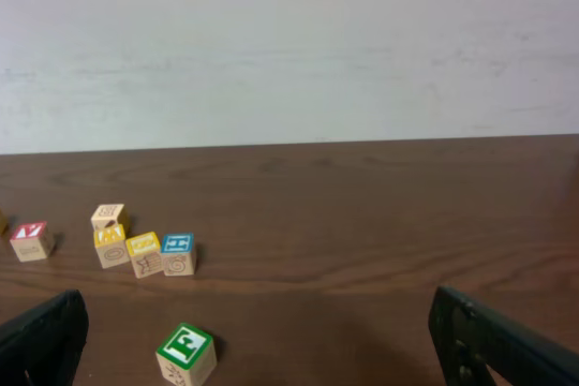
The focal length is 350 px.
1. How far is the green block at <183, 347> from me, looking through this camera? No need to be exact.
24 cm.
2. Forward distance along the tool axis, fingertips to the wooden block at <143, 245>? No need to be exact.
About 22 cm, forward only.
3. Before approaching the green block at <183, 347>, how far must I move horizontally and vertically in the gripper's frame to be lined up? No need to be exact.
Shift 5 cm left and 13 cm down.
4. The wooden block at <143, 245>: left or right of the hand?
From what I can see, left.
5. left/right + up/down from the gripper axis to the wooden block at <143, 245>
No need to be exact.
Shift 11 cm left and 12 cm down.
